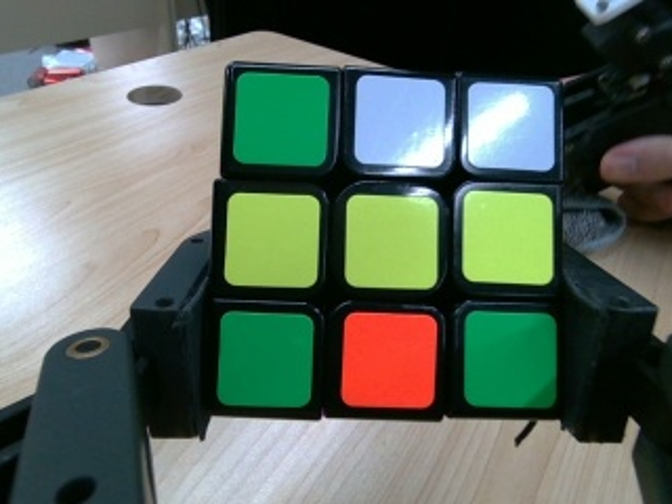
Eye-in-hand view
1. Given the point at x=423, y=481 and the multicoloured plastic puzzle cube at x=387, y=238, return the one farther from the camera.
The point at x=423, y=481.
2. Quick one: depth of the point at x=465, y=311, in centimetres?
8.1 cm.
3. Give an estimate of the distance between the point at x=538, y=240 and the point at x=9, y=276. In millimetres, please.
252 mm.
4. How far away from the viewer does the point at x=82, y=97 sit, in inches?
15.8 in.
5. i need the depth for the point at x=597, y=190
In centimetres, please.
29.3 cm.
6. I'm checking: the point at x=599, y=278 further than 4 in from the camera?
No.
